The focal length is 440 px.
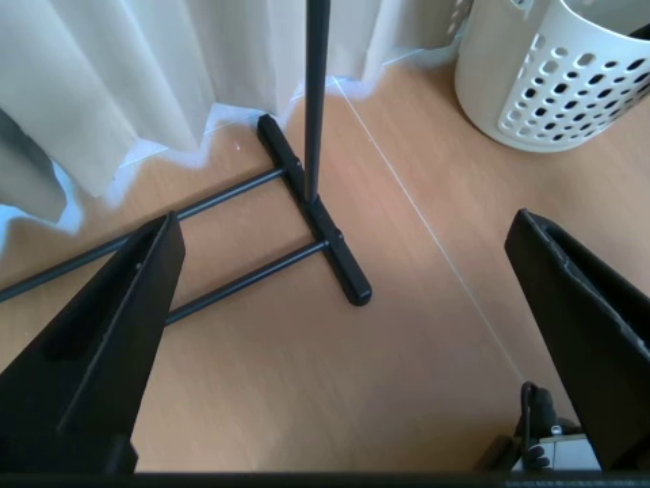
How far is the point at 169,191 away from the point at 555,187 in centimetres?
74.8

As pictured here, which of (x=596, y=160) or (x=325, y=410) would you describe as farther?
(x=596, y=160)

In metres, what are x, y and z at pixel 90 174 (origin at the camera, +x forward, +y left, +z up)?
(0.736, 0.396, 0.118)

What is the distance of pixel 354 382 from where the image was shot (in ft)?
2.40

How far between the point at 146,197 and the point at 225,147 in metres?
0.18

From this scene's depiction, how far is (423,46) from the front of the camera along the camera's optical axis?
0.94 meters

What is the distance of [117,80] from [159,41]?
10.8 cm

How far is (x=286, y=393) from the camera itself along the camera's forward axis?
719 millimetres

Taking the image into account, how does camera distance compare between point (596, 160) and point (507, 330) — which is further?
point (596, 160)

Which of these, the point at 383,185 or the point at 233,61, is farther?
the point at 383,185

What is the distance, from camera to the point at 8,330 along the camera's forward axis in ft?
2.40

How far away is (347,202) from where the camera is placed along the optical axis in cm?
84.3

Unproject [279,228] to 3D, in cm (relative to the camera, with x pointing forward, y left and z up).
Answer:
(81.9, 8.5, 2.9)

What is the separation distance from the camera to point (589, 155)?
90.6 cm

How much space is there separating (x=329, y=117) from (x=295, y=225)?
250 millimetres

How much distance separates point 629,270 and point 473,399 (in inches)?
15.23

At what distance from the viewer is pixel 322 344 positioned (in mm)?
749

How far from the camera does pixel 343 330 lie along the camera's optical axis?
75.9 cm

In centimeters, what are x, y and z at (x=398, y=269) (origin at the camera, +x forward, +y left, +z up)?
(80.2, -13.1, -4.4)

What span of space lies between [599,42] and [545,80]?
10.2 centimetres

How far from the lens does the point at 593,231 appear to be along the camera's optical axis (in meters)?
0.85
